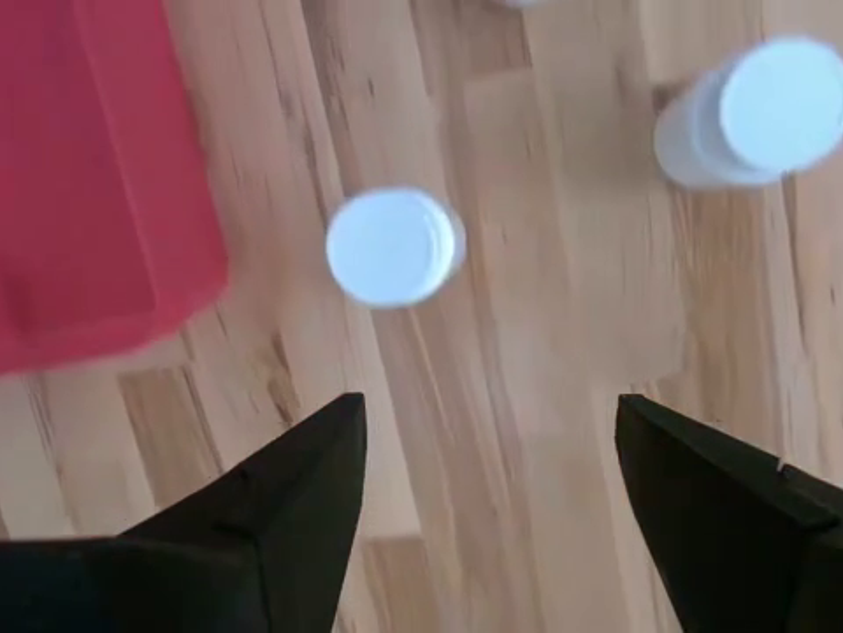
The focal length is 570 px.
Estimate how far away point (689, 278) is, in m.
0.235
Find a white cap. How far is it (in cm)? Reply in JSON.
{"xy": [394, 234], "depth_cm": 17.6}
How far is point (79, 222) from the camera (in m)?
0.264
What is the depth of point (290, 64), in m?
0.241
